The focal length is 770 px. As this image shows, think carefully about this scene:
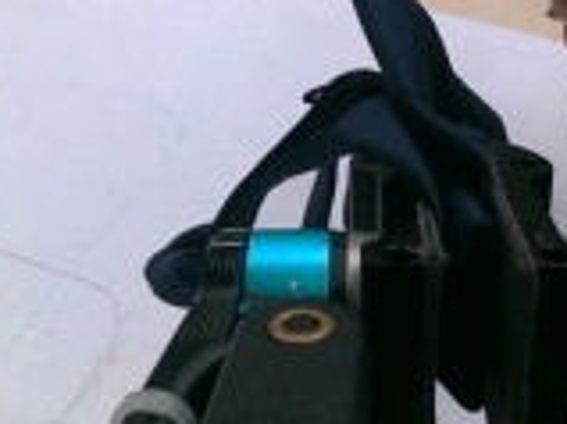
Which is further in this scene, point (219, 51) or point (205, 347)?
point (219, 51)

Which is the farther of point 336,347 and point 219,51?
point 219,51

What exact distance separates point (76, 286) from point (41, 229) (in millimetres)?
40

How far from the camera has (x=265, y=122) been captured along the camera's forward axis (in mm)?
437

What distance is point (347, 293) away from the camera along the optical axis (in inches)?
3.26

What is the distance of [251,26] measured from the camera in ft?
1.704

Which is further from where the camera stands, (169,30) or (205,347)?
(169,30)

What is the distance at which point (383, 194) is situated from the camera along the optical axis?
0.101 metres

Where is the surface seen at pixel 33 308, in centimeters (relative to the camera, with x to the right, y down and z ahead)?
(-10.0, 3.9, 33.0)

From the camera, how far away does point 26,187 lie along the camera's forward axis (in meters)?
0.385

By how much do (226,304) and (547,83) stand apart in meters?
0.460

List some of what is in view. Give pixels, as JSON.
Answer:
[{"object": "cloth", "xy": [422, 122]}]

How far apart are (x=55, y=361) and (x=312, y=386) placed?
10.60 inches

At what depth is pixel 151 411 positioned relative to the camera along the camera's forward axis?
2.52 inches

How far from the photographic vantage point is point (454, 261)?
9.1 centimetres

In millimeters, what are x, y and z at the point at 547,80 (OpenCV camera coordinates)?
(176, -88, 496)

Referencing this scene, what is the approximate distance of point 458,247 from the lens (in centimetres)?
9.2
